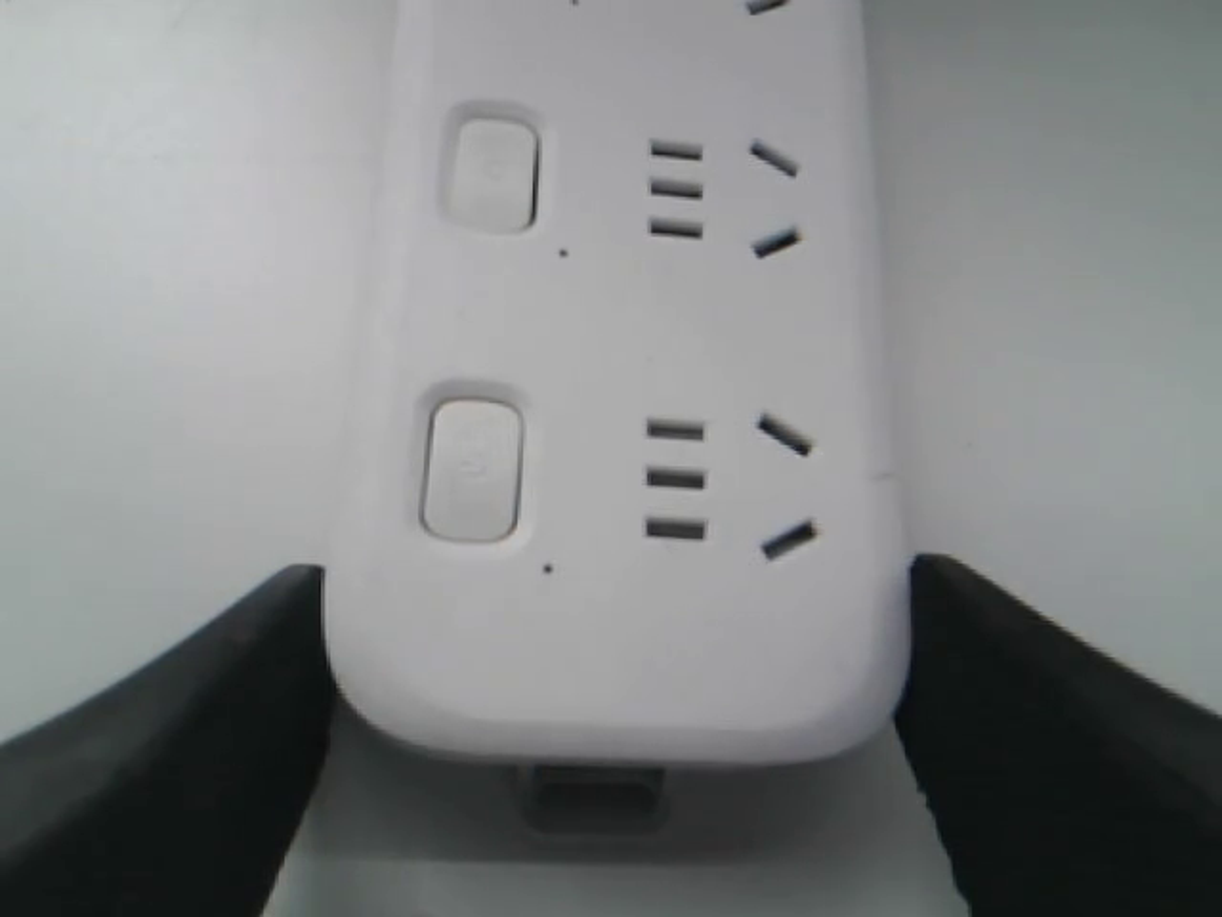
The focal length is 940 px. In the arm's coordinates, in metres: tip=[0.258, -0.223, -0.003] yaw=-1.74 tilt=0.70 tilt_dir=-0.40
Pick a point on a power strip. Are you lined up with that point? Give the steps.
Power strip: pixel (621, 545)
Where the gripper would land if lowered straight down: (620, 666)
Offset right in the picture ≈ -0.002 m
Offset up in the picture ≈ 0.013 m
Picture right, in the arm's axes = (cos(yaw), sin(yaw)) = (cos(-1.74), sin(-1.74)) = (-0.168, -0.986)
Picture up, in the arm's axes = (-sin(yaw), cos(yaw)) = (0.986, -0.168)
Move = offset right * picture right + offset up * picture up = -0.002 * (-0.168, -0.986) + 0.013 * (0.986, -0.168) = (0.013, 0.000) m
Target = tip + move = (0.258, -0.223) + (0.013, 0.000) = (0.271, -0.223) m
Length of the move = sqrt(0.013^2 + 0.000^2) = 0.013 m
Lined up (within 0.02 m)? 0.013 < 0.02, so yes
